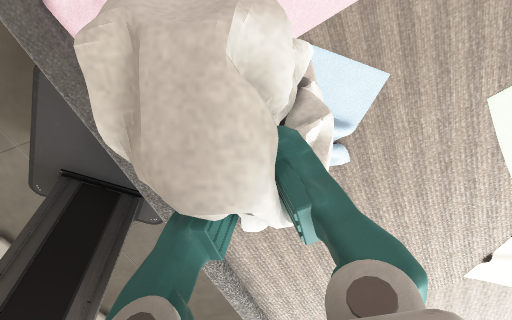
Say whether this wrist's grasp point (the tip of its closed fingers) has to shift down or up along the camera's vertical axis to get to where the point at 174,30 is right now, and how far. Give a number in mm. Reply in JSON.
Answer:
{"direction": "up", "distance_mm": 33}

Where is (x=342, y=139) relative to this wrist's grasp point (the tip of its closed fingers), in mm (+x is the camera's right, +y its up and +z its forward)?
(151, 34, 431)

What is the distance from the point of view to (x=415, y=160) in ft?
1.924

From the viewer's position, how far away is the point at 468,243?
0.735 metres

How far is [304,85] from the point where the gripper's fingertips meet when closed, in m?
0.092

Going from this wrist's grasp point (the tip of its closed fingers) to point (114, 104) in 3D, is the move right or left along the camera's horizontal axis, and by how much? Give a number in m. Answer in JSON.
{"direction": "left", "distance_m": 0.045}

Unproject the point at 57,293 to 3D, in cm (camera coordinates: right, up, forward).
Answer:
(-41.0, -27.6, 65.6)

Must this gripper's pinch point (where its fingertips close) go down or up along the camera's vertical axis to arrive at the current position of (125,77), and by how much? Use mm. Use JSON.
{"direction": "up", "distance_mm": 24}

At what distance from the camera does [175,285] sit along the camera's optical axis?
8.2cm

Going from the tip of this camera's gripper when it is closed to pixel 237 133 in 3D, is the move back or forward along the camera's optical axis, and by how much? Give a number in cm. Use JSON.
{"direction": "back", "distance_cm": 4.0}

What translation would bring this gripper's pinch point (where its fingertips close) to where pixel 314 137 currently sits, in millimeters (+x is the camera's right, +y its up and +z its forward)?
(28, 9, 30)

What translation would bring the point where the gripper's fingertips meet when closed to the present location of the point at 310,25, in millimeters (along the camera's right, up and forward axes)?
(76, 184, 316)

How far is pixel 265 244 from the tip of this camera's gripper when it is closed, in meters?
0.623

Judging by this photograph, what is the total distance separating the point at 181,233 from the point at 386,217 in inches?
26.16

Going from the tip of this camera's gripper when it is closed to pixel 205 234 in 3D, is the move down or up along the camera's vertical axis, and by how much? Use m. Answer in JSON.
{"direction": "down", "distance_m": 0.023}

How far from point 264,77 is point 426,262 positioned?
839 millimetres

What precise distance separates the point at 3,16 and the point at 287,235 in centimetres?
59.8

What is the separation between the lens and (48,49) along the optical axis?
0.415 metres

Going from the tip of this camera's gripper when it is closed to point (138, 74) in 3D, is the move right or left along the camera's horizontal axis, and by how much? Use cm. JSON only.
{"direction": "left", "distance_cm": 3.3}

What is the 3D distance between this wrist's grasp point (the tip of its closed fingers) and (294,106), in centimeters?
5.6
